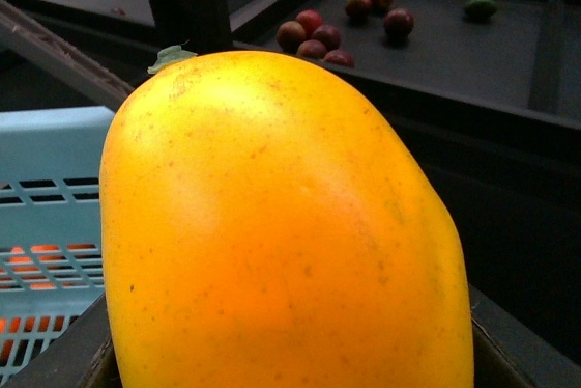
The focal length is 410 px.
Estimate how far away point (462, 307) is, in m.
0.067
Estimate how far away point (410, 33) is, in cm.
112.6
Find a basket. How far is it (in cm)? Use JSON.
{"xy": [18, 166], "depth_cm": 25.2}
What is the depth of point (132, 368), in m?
0.062
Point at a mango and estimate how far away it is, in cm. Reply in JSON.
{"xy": [278, 248], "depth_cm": 6.0}
